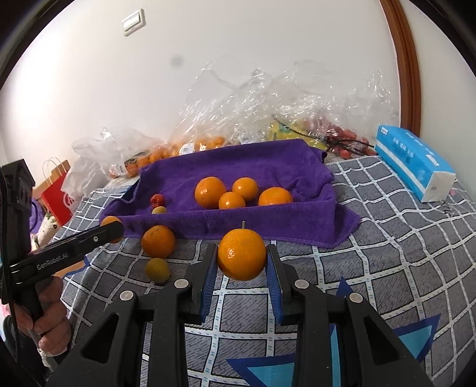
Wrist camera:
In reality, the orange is 29 millimetres wide.
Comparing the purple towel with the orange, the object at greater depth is the purple towel.
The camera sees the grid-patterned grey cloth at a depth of 146 millimetres.
